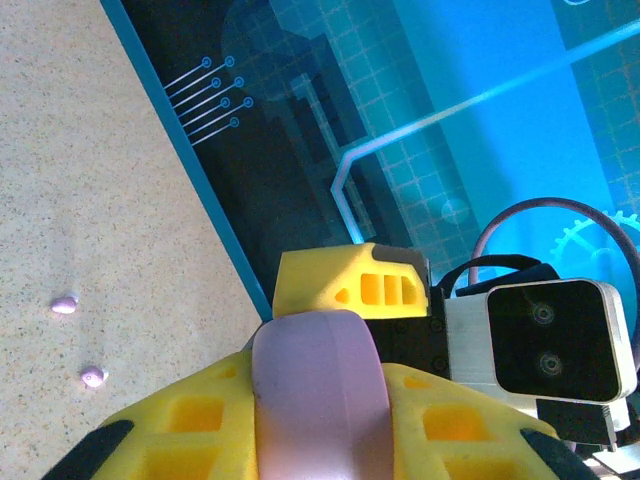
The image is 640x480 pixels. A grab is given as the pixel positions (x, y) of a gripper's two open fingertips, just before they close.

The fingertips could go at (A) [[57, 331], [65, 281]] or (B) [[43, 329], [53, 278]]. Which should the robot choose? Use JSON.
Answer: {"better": "A", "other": "slips"}

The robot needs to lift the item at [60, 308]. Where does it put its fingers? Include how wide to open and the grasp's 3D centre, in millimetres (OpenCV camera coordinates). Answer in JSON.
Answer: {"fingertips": [[52, 288], [71, 324]], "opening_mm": 39, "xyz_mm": [-252, 66, 377]}

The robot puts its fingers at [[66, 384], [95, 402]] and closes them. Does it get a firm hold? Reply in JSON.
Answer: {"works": false, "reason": "misses"}

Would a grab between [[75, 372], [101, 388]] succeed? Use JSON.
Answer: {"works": true}

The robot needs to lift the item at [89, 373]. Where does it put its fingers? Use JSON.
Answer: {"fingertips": [[85, 357], [95, 398]]}

